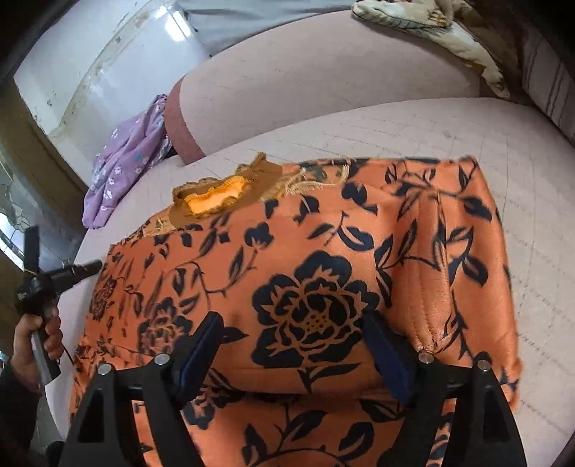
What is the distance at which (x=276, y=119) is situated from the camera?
356mm

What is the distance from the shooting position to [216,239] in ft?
0.612

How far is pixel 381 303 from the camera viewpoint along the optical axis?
11.5 centimetres

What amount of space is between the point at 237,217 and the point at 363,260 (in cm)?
11.7

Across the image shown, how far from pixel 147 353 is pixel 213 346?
0.099 metres

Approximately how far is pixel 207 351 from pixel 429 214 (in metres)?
0.146

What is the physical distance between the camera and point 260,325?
130mm

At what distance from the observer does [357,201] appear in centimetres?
15.6

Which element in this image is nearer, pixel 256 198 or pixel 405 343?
pixel 405 343

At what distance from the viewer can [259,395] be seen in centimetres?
10.7

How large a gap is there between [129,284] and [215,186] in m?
0.156

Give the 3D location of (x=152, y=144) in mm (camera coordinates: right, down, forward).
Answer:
(-355, -278, 437)

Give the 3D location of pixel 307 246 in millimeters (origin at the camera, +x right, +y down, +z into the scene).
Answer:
(11, -4, 149)

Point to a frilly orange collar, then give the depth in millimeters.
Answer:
(215,195), 239 millimeters

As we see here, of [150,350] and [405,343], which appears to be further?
[150,350]

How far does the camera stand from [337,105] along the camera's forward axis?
1.048ft

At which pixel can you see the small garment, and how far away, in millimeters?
(316, 273), 135 millimeters

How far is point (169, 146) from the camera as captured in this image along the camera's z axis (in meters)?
0.464

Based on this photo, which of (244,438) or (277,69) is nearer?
(244,438)
